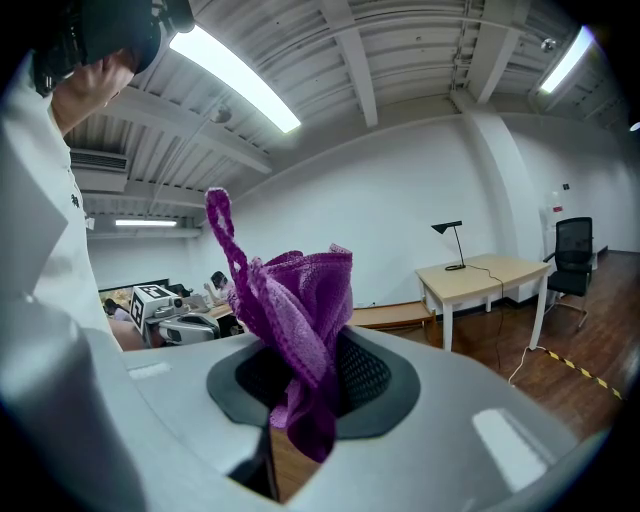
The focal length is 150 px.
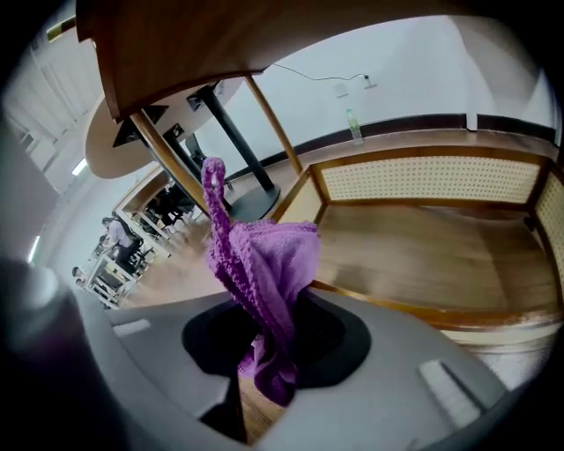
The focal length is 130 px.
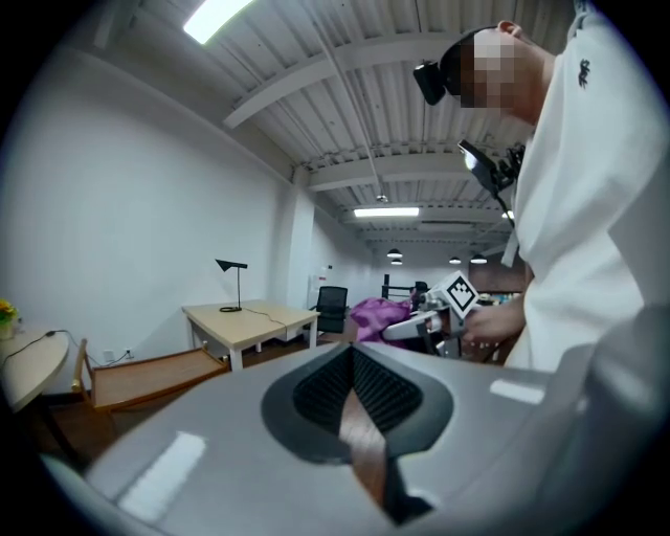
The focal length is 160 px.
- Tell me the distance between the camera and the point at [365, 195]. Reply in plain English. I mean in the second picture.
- The point at [365, 195] sits about 0.32 metres away.
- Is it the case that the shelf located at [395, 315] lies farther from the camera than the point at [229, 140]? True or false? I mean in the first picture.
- False.
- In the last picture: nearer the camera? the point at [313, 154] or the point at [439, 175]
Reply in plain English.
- The point at [439, 175] is in front.
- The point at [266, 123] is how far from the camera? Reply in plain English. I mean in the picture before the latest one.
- About 1.18 metres from the camera.
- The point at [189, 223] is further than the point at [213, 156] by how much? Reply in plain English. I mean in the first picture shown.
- Approximately 1.43 metres.
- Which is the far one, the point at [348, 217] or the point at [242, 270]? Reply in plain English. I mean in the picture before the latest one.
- The point at [348, 217], I'd say.
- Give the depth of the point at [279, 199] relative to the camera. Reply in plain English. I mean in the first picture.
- It's about 2.19 metres away.
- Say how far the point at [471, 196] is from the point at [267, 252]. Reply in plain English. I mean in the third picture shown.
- About 4.04 metres.
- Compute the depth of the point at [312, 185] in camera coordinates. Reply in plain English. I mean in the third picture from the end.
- I'd say 1.98 metres.
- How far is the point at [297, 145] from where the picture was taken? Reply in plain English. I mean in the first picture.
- That's 1.87 metres.
